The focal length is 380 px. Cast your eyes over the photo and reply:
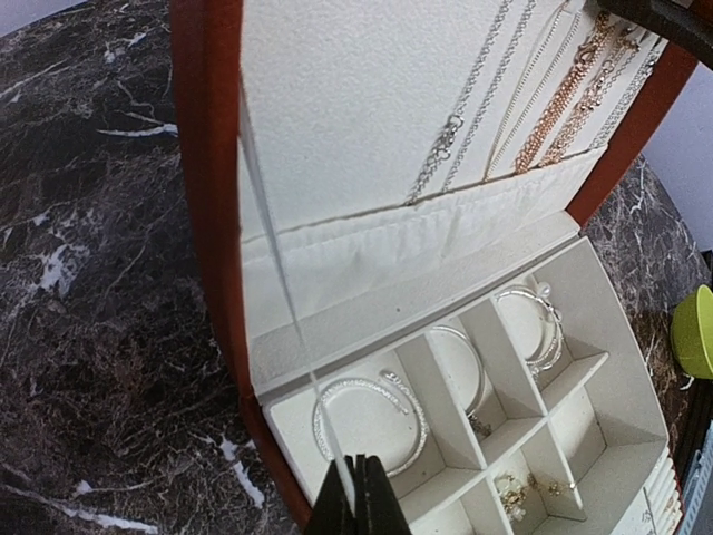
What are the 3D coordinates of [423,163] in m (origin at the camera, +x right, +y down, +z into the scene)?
(0.021, -0.029, 0.103)

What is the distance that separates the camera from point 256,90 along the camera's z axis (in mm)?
60

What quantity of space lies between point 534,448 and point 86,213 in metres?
0.298

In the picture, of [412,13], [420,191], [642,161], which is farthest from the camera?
[642,161]

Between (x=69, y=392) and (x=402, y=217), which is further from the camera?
(x=69, y=392)

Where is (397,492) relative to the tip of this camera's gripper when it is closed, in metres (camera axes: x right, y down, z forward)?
(0.024, 0.063, 0.085)

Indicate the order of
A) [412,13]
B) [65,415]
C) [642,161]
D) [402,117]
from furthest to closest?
[642,161] > [65,415] > [402,117] > [412,13]

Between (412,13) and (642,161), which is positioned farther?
(642,161)

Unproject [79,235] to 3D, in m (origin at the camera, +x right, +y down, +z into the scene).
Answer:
(-0.146, -0.018, 0.174)

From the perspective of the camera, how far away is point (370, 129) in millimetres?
82

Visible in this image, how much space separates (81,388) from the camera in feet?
0.492

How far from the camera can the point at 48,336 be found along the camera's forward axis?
0.497 ft

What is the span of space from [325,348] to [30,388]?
0.503ft

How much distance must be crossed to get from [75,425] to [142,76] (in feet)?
0.744

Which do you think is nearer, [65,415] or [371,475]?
[371,475]

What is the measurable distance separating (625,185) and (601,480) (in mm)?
377

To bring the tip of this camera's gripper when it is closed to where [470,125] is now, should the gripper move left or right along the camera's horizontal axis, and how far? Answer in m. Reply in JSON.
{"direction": "right", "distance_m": 0.032}

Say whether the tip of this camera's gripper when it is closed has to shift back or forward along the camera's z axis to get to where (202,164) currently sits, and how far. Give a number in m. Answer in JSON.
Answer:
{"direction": "back", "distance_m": 0.033}

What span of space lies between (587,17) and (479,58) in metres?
0.047

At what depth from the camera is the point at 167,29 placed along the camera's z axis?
24.3cm

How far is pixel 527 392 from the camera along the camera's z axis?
0.636ft

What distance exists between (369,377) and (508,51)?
164 millimetres

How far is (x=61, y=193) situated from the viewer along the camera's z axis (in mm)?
177

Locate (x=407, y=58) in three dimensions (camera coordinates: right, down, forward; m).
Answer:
(0.012, -0.043, 0.070)

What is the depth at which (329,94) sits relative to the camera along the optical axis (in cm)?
6.9

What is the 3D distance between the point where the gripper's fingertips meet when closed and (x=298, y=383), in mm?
44

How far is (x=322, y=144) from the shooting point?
79 mm
